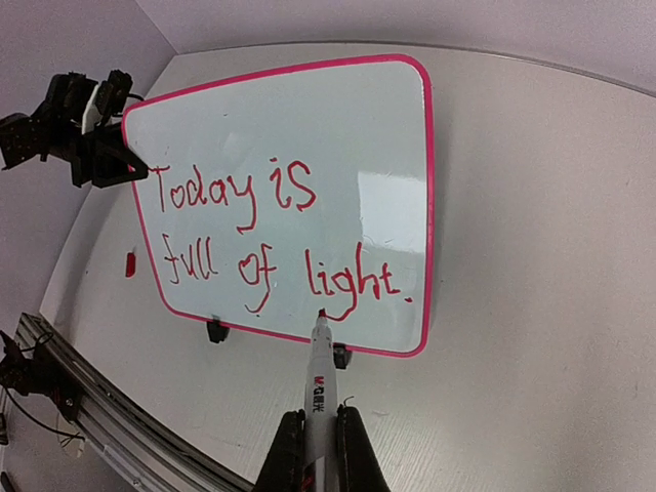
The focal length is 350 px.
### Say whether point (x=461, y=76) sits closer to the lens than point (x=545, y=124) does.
No.

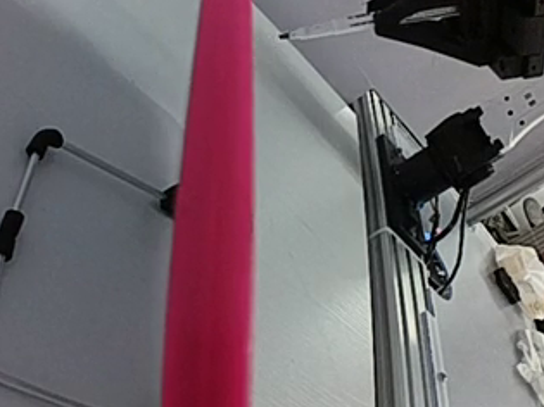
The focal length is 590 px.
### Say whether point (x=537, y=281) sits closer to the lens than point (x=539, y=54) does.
No.

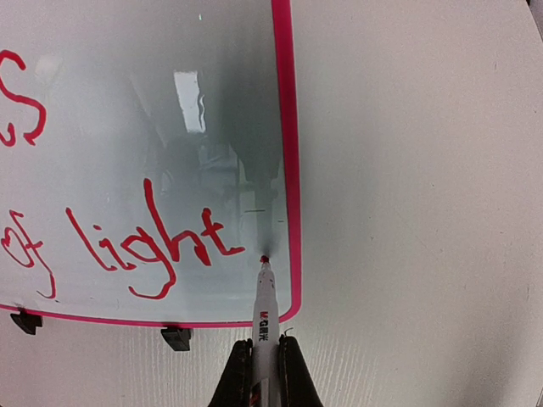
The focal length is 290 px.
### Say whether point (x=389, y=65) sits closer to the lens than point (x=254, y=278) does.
No.

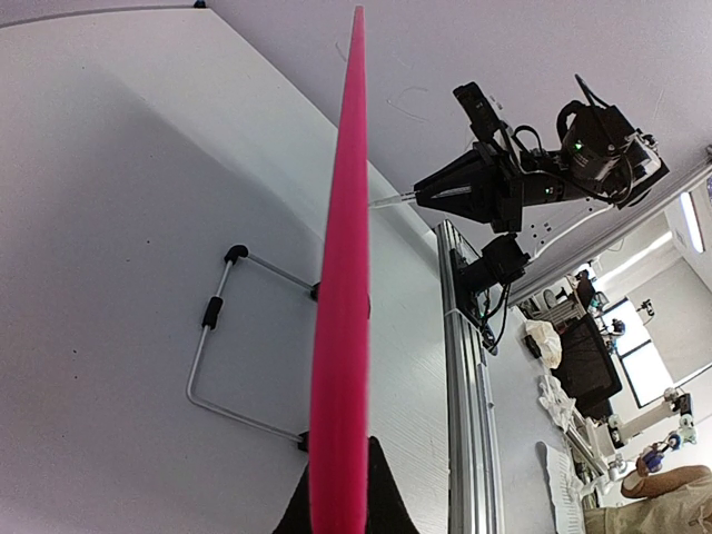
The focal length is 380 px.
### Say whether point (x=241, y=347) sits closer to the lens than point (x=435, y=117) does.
Yes.

